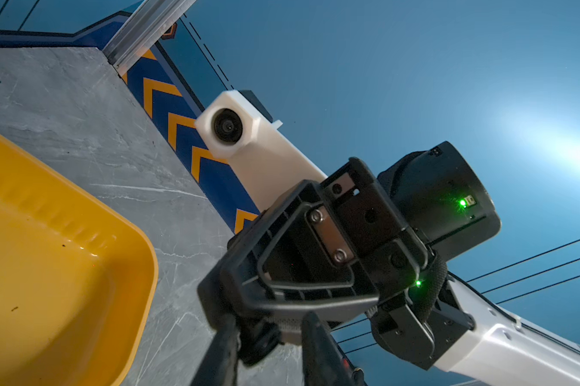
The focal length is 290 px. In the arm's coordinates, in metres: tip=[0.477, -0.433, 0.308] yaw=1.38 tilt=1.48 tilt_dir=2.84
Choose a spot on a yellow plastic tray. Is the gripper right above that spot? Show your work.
Yellow plastic tray: at (13, 275)
Going straight down, the gripper lands at: (256, 337)
Offset right in the image ~ -0.038 m
Offset up in the image ~ 0.125 m
Image right, in the arm's axes = (cos(yaw), sin(yaw)) = (cos(1.38), sin(1.38)) = (0.190, 0.982)
Image up, in the arm's axes = (-sin(yaw), cos(yaw)) = (-0.982, 0.190)
Move = offset right * image right + offset up * image up = -0.038 * (0.190, 0.982) + 0.125 * (-0.982, 0.190) = (-0.130, -0.014) m
New position = tip + move = (0.477, -0.433) + (-0.130, -0.014) = (0.347, -0.447) m
Distance to move = sqrt((-0.130)**2 + (-0.014)**2) = 0.131 m
Lined up (within 0.02 m)? 0.131 >= 0.02, so no
